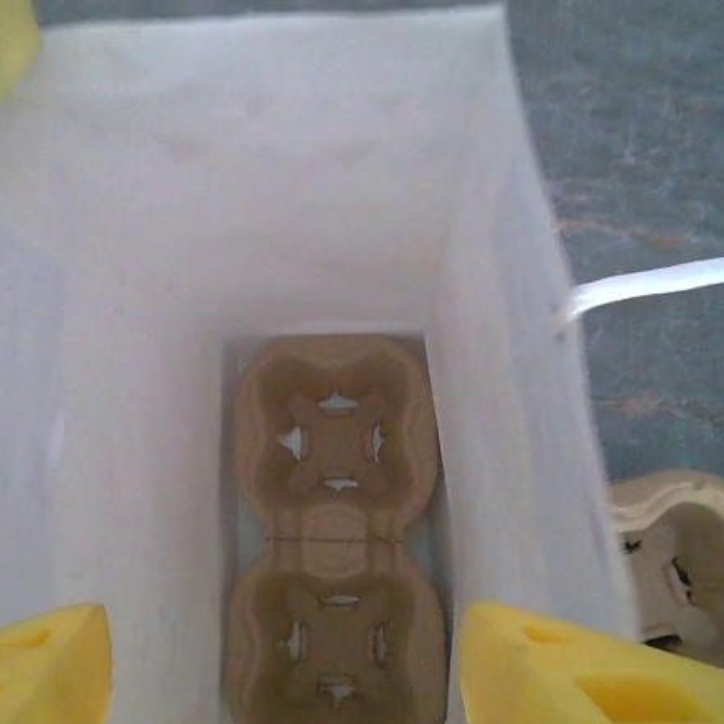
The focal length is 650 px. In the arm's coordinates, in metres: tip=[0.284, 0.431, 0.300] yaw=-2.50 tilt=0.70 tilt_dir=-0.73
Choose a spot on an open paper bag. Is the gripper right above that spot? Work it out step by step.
Open paper bag: at (178, 198)
Where the gripper would land: (362, 567)
Error right in the picture ≈ -0.044 m
Error up in the picture ≈ 0.114 m
Picture right, in the arm's axes = (cos(yaw), sin(yaw)) = (cos(-2.50), sin(-2.50)) = (-0.801, -0.598)
Picture up, in the arm's axes = (-sin(yaw), cos(yaw)) = (0.598, -0.801)
Move = error right × picture right + error up × picture up = -0.044 × (-0.801, -0.598) + 0.114 × (0.598, -0.801) = (0.103, -0.065) m
New position = tip + move = (0.284, 0.431) + (0.103, -0.065) = (0.387, 0.366) m
Length of the move = √(0.103² + (-0.065)²) = 0.122 m
Lined up (within 0.02 m)? 0.122 ≥ 0.02, so no
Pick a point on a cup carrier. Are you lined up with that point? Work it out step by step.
Cup carrier: at (329, 546)
Where the gripper would land: (362, 567)
Error right in the picture ≈ -0.016 m
Error up in the picture ≈ 0.010 m
Picture right, in the arm's axes = (cos(yaw), sin(yaw)) = (cos(-2.50), sin(-2.50)) = (-0.801, -0.598)
Picture up, in the arm's axes = (-sin(yaw), cos(yaw)) = (0.598, -0.801)
Move = error right × picture right + error up × picture up = -0.016 × (-0.801, -0.598) + 0.010 × (0.598, -0.801) = (0.019, 0.002) m
New position = tip + move = (0.284, 0.431) + (0.019, 0.002) = (0.303, 0.433) m
Length of the move = √(0.019² + 0.002²) = 0.019 m
Lined up (within 0.02 m)? 0.019 < 0.02, so yes
